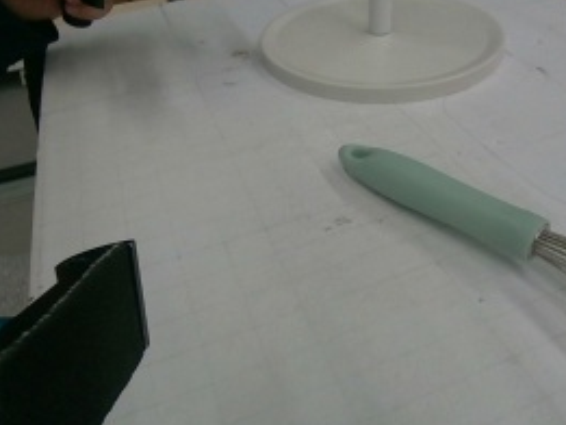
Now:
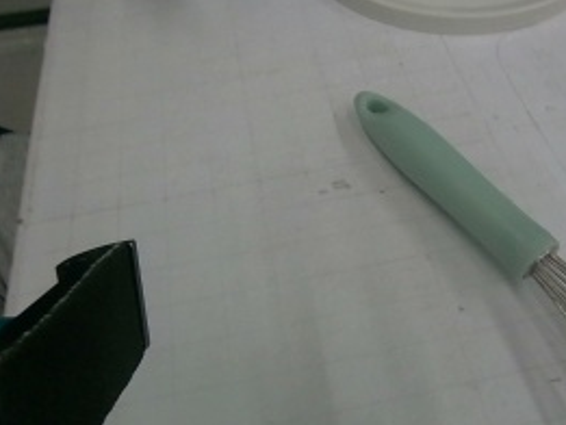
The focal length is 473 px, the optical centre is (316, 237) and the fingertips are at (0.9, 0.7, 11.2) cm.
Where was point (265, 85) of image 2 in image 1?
[253, 157]
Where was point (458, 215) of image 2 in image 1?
[456, 222]
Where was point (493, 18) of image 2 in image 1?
[434, 85]
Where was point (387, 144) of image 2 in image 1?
[376, 180]
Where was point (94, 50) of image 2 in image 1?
[86, 152]
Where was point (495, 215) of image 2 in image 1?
[489, 212]
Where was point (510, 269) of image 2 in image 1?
[514, 257]
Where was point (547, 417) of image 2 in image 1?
out of view
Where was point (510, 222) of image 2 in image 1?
[503, 212]
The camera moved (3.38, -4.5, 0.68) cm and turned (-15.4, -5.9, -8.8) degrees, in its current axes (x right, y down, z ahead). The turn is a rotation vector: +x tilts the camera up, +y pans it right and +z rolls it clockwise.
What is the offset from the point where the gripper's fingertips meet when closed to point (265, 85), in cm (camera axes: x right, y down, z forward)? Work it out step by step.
In image 1: (253, 157)
Lens distortion: small
Without the rotation = (253, 157) rotated by (15.4, 5.9, 8.8) degrees = (323, 12)
Parallax in y = 12 - 85 = -73 px
Pixels from centre = 12 - 237 = -225 px
Depth = (focal length * move down - pixels from centre * move ahead) / parallax = (473 * (-4.5) - (-225) * 0.68) / (-73) = (-2128.5 - (-153)) / (-73) = -1975.5 / (-73) = 27.1 cm
Right of the camera = (x - centre x) * depth / focal length = (265 - 316) * 27.1 / 473 = -2.9 cm
Down from the camera = (y - centre y) * depth / focal length = (85 - 237) * 27.1 / 473 = -8.7 cm
From the fingertips = (right, down, depth) - fingertips = (-2.9, -8.7, 27.1) - (0.9, 0.7, 11.2) = (-3.8, -9.4, 15.9) cm
Would closing now pinch that exact spot? no
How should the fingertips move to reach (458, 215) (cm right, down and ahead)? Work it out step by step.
In image 1: (456, 222)
Lens distortion: small
Without the rotation = (456, 222) rotated by (15.4, 5.9, 8.8) degrees = (529, 116)
Parallax in y = 116 - 215 = -99 px
Pixels from centre = 116 - 237 = -121 px
Depth = (focal length * move down - pixels from centre * move ahead) / parallax = (473 * (-4.5) - (-121) * 0.68) / (-99) = (-2128.5 - (-82.28)) / (-99) = -2046.22 / (-99) = 20.7 cm
Right of the camera = (x - centre x) * depth / focal length = (458 - 316) * 20.7 / 473 = 6.2 cm
Down from the camera = (y - centre y) * depth / focal length = (215 - 237) * 20.7 / 473 = -1.0 cm
From the fingertips = (right, down, depth) - fingertips = (6.2, -1.0, 20.7) - (0.9, 0.7, 11.2) = (5.3, -1.7, 9.5) cm
Would closing now pinch that exact spot? no
